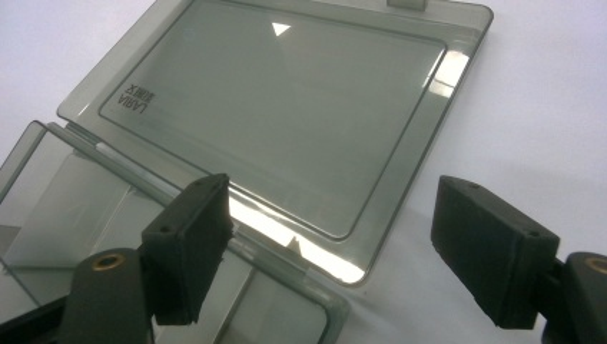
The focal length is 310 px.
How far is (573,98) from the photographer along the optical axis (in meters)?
0.125

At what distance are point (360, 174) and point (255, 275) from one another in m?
0.068

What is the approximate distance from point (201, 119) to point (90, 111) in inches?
3.89

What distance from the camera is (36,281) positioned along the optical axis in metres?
0.156

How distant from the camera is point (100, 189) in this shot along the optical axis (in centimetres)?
16.9

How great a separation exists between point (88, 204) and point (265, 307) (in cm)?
11.1

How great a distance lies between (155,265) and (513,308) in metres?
0.079

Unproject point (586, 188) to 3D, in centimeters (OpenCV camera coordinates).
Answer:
(10.6, 0.6, 11.5)

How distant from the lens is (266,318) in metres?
0.138

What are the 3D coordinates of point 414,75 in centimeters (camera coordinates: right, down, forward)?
(5.5, -4.8, 15.1)

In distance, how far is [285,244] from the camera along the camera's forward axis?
0.477 feet

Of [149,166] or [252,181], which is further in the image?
[149,166]

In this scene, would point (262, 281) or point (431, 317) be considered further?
point (262, 281)

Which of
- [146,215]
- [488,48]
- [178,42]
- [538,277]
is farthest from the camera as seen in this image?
[178,42]

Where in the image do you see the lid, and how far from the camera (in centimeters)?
(279,108), 17.2 centimeters

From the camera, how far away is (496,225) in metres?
0.072

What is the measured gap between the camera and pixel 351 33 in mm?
171

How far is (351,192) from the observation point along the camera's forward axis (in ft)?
0.473
